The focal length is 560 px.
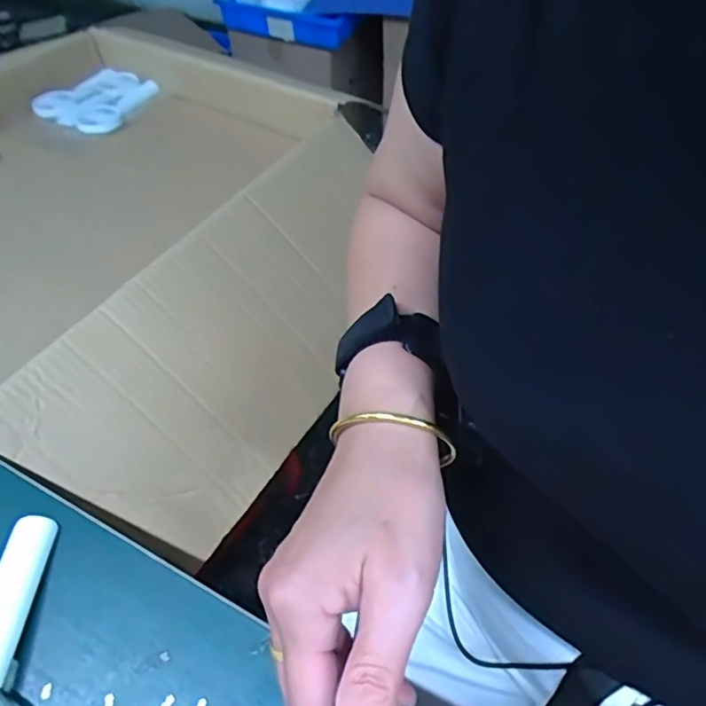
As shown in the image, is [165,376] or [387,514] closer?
[387,514]

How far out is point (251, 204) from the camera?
0.579 meters

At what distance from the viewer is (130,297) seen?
47.4 cm

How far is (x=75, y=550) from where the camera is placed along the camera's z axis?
331 millimetres

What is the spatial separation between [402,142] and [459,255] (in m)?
0.117

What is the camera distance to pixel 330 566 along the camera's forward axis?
0.220 m

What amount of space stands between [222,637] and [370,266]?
0.227 m

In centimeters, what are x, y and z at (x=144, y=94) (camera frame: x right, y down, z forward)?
(-29.3, -36.3, 79.2)

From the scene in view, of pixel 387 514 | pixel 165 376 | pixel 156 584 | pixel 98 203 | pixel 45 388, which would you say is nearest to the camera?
pixel 387 514

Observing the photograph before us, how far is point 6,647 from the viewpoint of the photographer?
0.960ft

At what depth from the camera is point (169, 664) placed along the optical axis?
29.5 centimetres

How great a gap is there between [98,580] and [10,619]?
0.045m

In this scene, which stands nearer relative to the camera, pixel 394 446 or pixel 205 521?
pixel 394 446

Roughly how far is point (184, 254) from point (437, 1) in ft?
1.146

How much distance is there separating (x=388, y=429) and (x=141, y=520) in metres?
0.283

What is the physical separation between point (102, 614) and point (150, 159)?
773 millimetres

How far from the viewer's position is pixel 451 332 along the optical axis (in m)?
0.258

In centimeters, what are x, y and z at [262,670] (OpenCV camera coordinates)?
(-4.7, 16.4, 29.3)

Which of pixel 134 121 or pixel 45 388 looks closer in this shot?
pixel 45 388

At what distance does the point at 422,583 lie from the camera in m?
0.213

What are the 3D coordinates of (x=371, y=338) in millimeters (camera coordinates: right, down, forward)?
(10, -8, 298)

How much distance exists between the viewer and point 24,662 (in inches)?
11.68

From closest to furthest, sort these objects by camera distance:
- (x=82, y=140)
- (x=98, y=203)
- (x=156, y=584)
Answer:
1. (x=156, y=584)
2. (x=82, y=140)
3. (x=98, y=203)
